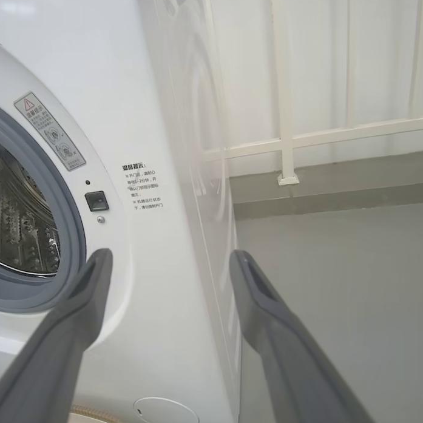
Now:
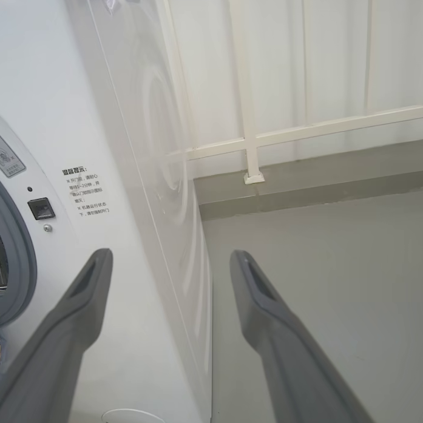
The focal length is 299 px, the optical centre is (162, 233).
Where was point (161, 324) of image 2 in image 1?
[202, 317]
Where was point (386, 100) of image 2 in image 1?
out of view
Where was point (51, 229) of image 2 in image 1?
[104, 221]
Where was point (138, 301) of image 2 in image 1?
[182, 294]
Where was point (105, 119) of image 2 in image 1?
[166, 119]
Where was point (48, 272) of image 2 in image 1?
hidden
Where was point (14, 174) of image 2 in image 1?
[75, 168]
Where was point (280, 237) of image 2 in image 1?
[314, 241]
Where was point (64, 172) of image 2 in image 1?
[124, 168]
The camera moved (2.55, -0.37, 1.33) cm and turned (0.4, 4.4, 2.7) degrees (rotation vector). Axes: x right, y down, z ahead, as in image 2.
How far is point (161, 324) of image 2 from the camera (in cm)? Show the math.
In image 1: (202, 317)
Lens distortion: small
With the camera's turn undone = (202, 317) rotated by (-0.4, -4.4, -2.7) degrees = (183, 317)
Shift in x = 183 − 161 = 22 px
Pixels from centre = 183 − 162 = 21 px
Depth = (focal length × move right − pixels from centre × move ahead) ÷ shift = (299 × 2.55 − 21 × 1.33) ÷ 22 = (762.45 − 27.93) ÷ 22 = 734.52 ÷ 22 = 33.4 cm
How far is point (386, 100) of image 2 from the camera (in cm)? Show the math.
In image 1: out of view, so can't triangulate
Depth by eye ≈ 98.7 cm
